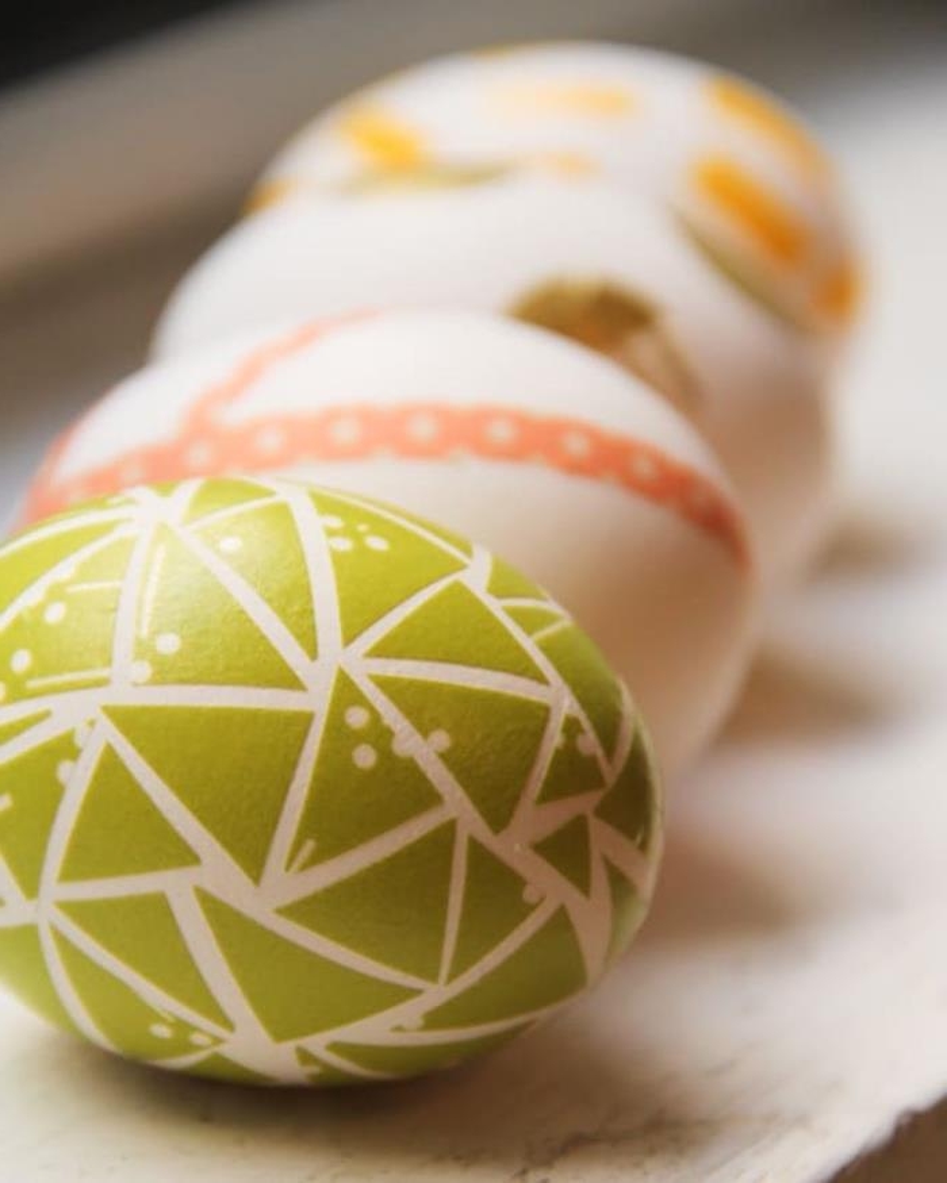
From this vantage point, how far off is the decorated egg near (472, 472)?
237 millimetres

